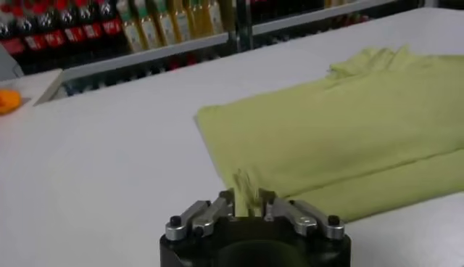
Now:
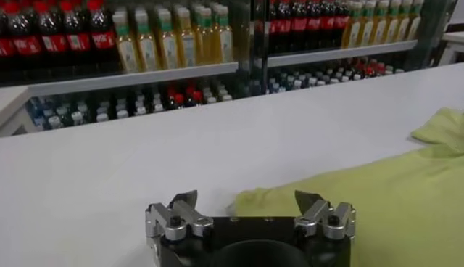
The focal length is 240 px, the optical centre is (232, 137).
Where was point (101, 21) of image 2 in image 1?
[108, 10]
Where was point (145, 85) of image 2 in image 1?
[151, 62]
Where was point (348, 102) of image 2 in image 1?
[297, 53]
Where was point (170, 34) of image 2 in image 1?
[165, 14]
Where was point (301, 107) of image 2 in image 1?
[260, 60]
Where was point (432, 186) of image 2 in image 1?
[326, 97]
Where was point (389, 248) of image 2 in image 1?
[280, 128]
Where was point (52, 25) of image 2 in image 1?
[71, 19]
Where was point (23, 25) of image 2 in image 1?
[49, 22]
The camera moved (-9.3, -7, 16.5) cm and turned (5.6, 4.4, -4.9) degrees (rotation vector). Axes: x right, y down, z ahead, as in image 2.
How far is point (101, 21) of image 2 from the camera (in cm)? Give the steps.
In image 1: (108, 10)
Lens distortion: small
Corrected for the turn = (108, 10) rotated by (-5.6, -4.4, 4.9) degrees = (101, 24)
Parallax in y = 24 - 21 = 3 px, too small to triangulate
Depth by eye: about 76.7 cm
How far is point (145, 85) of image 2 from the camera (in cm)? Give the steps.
In image 1: (151, 62)
Lens distortion: small
Corrected for the turn = (151, 62) rotated by (-5.6, -4.4, 4.9) degrees = (138, 78)
Parallax in x = 138 - 145 = -7 px, too small to triangulate
Depth by eye: about 106.4 cm
